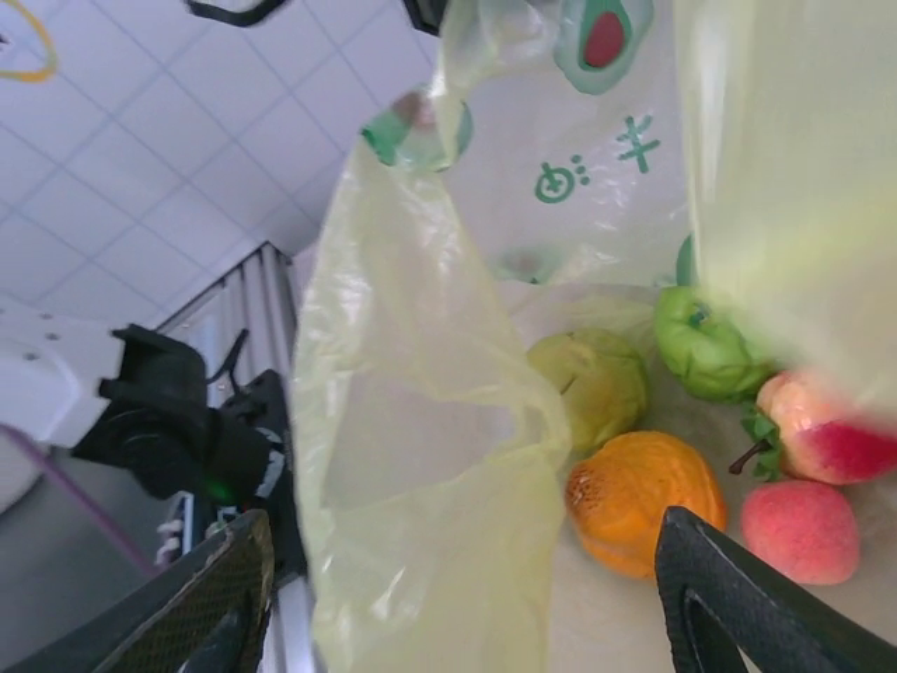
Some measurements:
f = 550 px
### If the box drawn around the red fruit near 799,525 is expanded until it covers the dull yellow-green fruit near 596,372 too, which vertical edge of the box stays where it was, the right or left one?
right

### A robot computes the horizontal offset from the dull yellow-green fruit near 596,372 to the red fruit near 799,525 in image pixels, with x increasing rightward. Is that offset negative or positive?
positive

